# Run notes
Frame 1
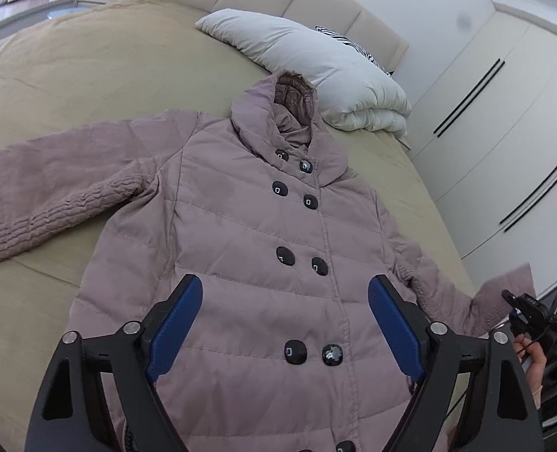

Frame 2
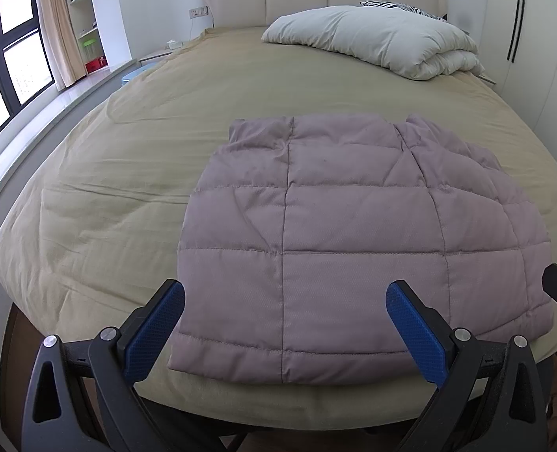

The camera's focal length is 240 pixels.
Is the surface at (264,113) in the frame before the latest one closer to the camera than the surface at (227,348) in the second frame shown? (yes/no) No
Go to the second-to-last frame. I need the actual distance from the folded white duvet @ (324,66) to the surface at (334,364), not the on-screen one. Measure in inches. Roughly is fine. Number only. 32
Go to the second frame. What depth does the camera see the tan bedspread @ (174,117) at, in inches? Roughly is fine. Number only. 20
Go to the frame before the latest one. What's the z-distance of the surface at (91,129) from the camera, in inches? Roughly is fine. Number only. 10
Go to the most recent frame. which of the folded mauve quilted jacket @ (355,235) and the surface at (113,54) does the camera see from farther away surface at (113,54)
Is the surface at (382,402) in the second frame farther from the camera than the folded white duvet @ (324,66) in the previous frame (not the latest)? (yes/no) No
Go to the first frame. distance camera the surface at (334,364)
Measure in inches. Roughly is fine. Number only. 10
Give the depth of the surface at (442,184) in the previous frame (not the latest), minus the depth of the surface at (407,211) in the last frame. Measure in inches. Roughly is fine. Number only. 55
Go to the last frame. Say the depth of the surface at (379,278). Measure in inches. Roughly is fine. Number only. 7
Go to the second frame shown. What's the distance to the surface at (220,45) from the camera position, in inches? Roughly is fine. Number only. 41
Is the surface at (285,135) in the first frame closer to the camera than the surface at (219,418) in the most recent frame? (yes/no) No
